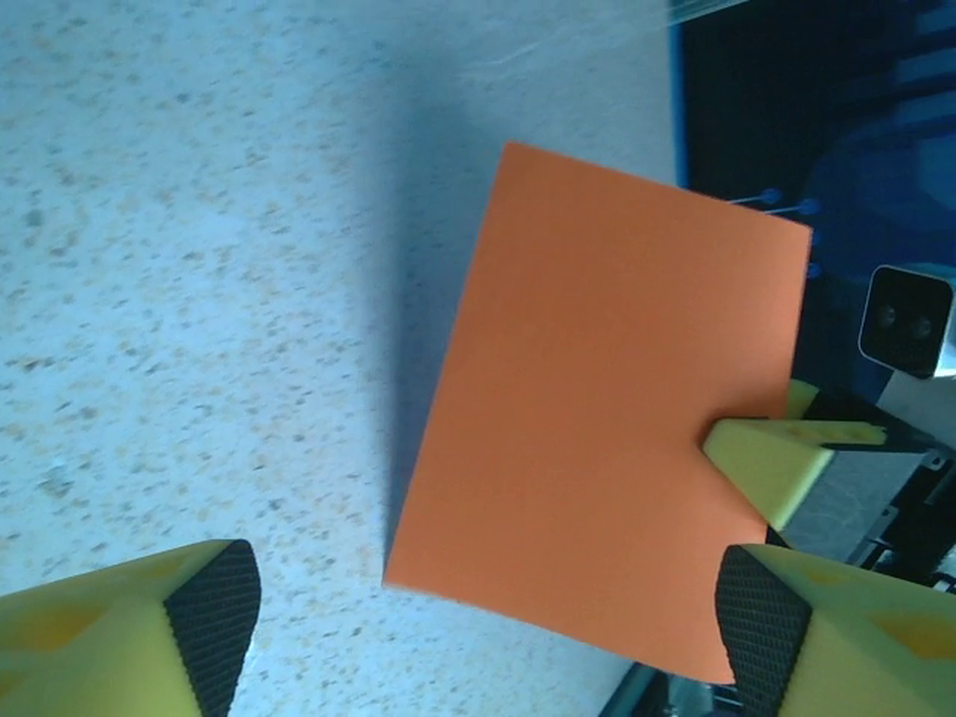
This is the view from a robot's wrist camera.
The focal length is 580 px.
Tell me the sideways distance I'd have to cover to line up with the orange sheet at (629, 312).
5.5 cm right
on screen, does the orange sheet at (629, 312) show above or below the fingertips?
above
